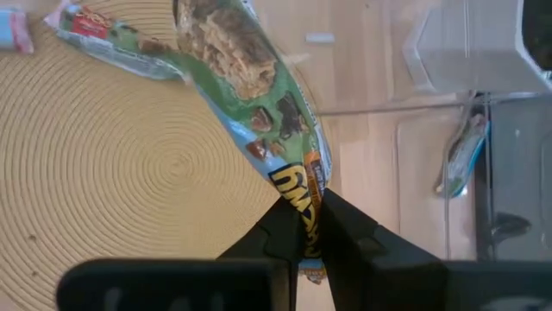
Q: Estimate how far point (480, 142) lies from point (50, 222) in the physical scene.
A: approximately 0.523 m
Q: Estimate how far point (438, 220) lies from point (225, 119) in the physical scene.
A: approximately 0.437 m
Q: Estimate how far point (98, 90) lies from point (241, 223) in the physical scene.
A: approximately 0.197 m
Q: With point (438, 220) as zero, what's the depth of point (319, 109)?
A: approximately -0.073 m
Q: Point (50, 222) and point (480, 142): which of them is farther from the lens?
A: point (480, 142)
